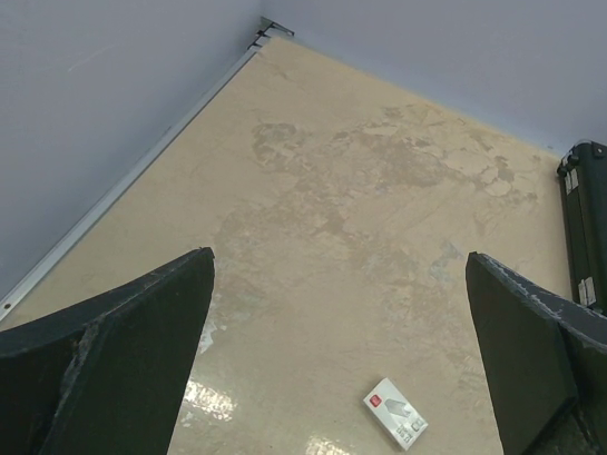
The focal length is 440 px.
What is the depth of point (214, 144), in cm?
52.1
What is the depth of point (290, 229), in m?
0.476
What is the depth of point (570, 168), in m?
0.598
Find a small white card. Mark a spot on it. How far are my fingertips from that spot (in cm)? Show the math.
Where the fingertips would meet: at (339, 263), depth ≈ 14.8 cm
Small white card: at (392, 409), depth ≈ 37.5 cm
Forward = object depth − fingertip depth = 37.5 − 14.8 = 22.7 cm
Right of the fingertips ≈ 3.3 cm
Down from the fingertips ≈ 16.5 cm
Distance = √(forward² + right² + down²) = √(22.7² + 3.3² + 16.5²) = 28.3 cm
